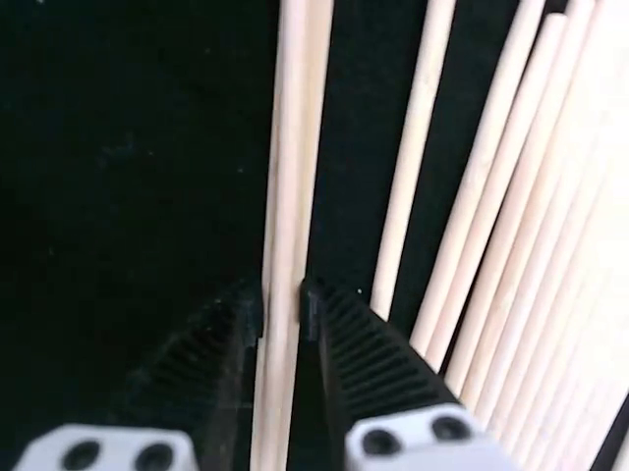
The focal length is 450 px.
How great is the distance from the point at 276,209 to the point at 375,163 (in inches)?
1.08

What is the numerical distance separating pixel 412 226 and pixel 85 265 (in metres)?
0.086

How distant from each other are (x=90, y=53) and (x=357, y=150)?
0.065m

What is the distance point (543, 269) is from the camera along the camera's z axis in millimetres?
121

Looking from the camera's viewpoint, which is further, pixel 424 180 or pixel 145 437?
pixel 424 180

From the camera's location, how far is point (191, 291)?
0.120m

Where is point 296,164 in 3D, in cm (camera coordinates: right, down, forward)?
(-0.3, -1.6, 10.8)

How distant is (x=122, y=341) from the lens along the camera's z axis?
124 millimetres

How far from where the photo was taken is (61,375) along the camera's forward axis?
127 millimetres

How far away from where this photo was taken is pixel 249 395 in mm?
132

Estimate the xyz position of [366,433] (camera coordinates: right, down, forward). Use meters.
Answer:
(0.010, 0.034, 0.075)

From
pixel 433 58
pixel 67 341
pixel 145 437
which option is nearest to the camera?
pixel 145 437

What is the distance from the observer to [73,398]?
0.130 metres

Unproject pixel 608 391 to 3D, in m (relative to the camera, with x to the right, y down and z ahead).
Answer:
(0.091, 0.049, 0.135)

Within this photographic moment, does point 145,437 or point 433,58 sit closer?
point 145,437

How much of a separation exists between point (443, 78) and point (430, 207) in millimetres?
31

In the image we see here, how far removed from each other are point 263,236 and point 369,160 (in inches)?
1.31

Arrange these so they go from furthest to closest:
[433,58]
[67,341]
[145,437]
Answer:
1. [67,341]
2. [433,58]
3. [145,437]

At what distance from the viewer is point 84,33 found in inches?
3.92

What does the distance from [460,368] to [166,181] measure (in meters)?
0.097

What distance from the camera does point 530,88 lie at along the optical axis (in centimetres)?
10.5

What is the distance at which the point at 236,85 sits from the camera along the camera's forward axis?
10.4cm

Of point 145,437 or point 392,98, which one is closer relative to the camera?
point 145,437
